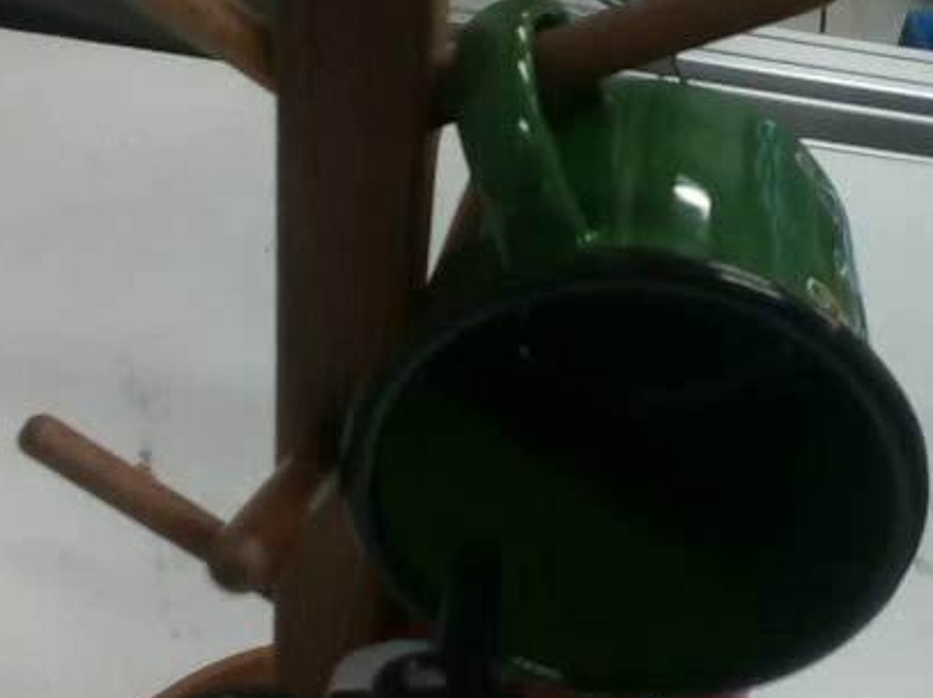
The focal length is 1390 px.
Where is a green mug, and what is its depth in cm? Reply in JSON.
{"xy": [637, 405], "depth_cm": 29.3}
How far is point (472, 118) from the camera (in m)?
0.203
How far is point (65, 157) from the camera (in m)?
0.631
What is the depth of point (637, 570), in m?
0.259
